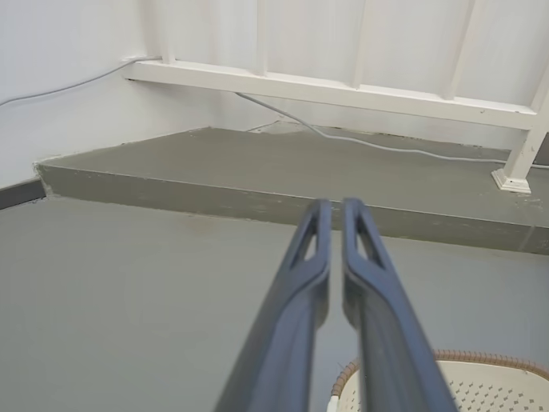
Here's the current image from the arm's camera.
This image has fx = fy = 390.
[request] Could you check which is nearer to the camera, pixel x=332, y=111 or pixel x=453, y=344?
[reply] Pixel x=453, y=344
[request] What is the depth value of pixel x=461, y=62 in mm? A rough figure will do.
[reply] Roughly 710 mm
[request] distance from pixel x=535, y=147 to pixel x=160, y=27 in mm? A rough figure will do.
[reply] Roughly 819 mm
